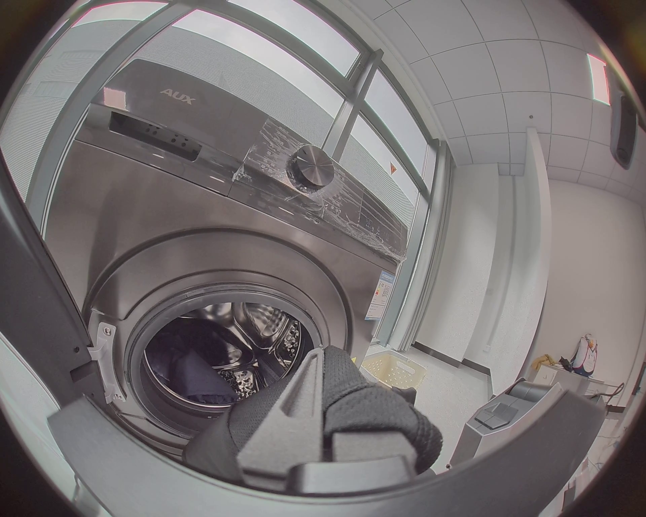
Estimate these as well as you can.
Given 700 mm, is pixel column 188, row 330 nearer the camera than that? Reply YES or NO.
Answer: YES
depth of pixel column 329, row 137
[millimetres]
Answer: 1052
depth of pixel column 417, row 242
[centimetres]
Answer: 192.0
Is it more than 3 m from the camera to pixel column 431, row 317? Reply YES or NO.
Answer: NO
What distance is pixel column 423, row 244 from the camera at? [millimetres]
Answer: 1935
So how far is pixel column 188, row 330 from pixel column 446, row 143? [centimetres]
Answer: 331.7
